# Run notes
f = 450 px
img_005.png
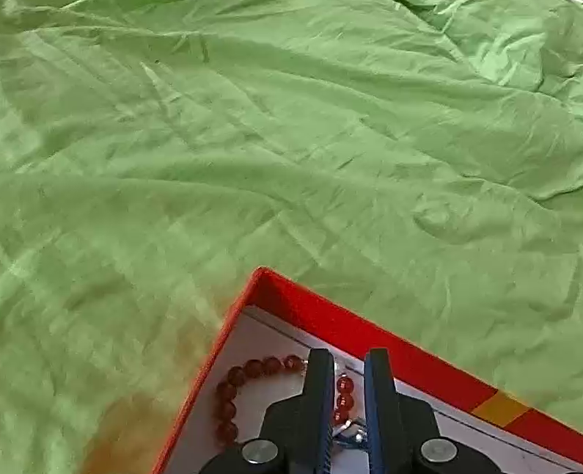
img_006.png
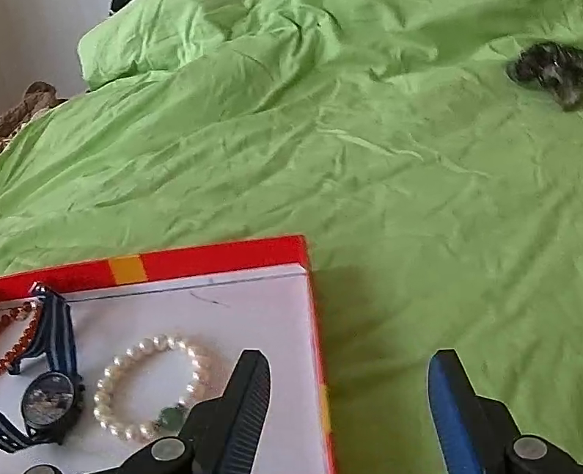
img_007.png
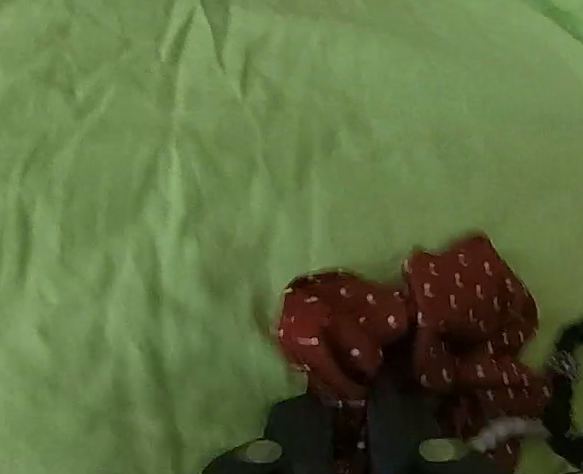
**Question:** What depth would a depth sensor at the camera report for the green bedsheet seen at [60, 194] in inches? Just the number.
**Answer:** 4.7

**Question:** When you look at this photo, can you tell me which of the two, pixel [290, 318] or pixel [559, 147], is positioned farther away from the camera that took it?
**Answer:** pixel [559, 147]

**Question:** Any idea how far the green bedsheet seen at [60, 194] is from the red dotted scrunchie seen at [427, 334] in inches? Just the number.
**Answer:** 4.3

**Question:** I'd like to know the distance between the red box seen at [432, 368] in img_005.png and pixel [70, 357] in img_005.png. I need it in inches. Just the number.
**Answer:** 5.8

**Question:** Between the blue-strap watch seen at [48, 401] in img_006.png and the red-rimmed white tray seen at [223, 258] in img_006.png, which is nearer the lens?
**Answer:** blue-strap watch

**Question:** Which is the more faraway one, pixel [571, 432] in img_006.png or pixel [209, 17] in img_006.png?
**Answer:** pixel [209, 17] in img_006.png

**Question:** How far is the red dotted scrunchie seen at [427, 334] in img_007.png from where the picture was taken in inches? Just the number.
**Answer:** 4.3

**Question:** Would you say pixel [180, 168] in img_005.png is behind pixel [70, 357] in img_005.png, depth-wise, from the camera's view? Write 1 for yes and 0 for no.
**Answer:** 1

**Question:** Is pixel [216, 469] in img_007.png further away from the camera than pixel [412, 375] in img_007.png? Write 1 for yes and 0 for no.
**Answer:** 0

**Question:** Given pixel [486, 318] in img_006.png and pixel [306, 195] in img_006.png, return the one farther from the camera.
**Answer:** pixel [306, 195] in img_006.png

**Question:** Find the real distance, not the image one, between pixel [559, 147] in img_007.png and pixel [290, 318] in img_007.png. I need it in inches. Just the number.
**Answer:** 6.3

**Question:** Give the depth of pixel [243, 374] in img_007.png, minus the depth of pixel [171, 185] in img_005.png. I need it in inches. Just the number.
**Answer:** -3.4

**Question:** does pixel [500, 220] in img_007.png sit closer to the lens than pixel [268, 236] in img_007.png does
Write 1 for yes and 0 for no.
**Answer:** 0

